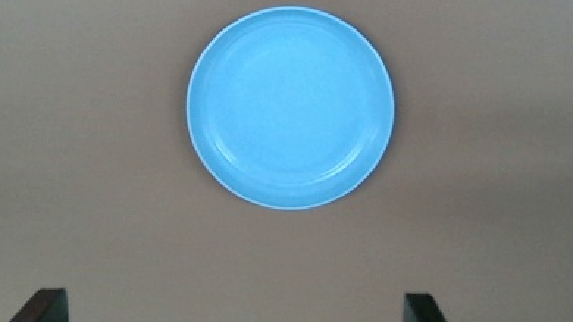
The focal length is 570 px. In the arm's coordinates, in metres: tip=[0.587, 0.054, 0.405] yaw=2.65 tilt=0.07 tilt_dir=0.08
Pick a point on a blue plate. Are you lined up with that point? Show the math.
Blue plate: pixel (290, 96)
Where the gripper would land: (288, 96)
Gap right in the image ≈ 0.001 m
Gap up in the image ≈ 0.000 m
Image right, in the arm's axes = (cos(yaw), sin(yaw)) = (cos(2.65), sin(2.65)) = (-0.882, 0.472)
Image up, in the arm's axes = (-sin(yaw), cos(yaw)) = (-0.472, -0.882)
Move = gap right · image right + gap up · image up = 0.001 · (-0.882, 0.472) + 0.000 · (-0.472, -0.882) = (-0.001, 0.000) m
Goal = tip + move = (0.587, 0.054) + (-0.001, 0.000) = (0.586, 0.054) m
Distance to move = √((-0.001)² + 0.000²) = 0.001 m
Lined up (within 0.02 m)? 0.001 < 0.02, so yes
